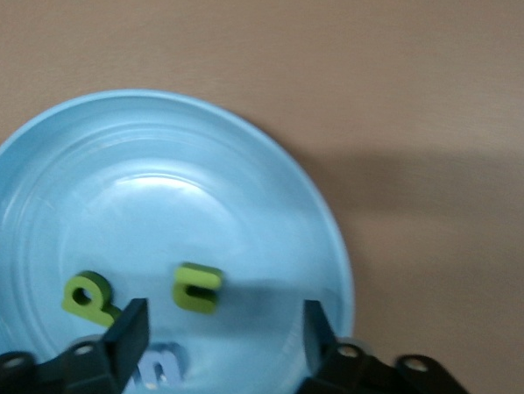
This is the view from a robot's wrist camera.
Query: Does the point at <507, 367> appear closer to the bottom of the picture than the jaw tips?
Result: yes
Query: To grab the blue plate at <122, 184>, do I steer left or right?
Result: left
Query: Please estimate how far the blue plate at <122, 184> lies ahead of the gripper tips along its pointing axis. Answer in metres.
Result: 0.021 m
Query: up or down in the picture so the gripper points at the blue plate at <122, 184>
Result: up
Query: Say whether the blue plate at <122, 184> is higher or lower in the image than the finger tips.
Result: higher
